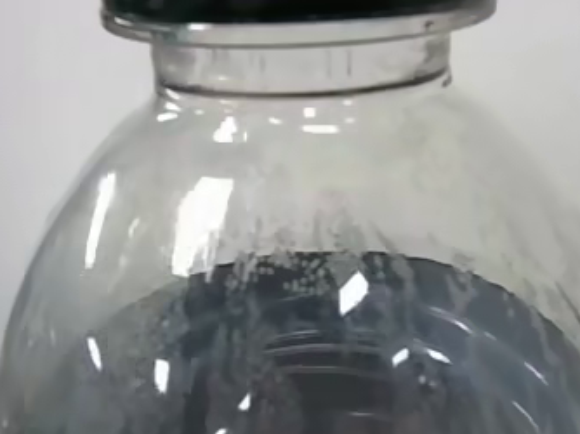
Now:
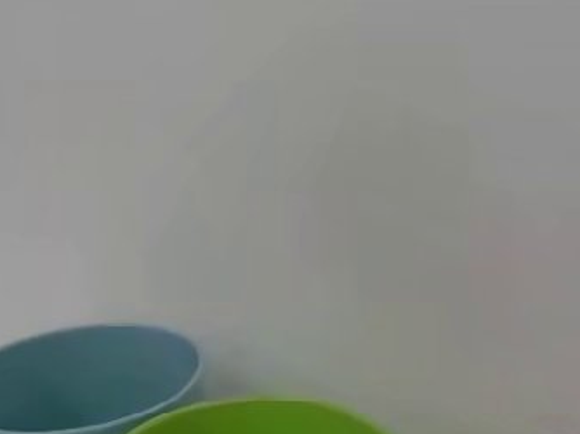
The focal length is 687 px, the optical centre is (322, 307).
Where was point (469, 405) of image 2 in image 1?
out of view
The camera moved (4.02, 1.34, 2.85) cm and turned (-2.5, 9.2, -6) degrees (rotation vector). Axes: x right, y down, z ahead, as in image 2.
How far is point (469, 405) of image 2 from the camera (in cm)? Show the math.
Match in image 1: out of view, so can't triangulate
Depth by eye ~ 41.1 cm
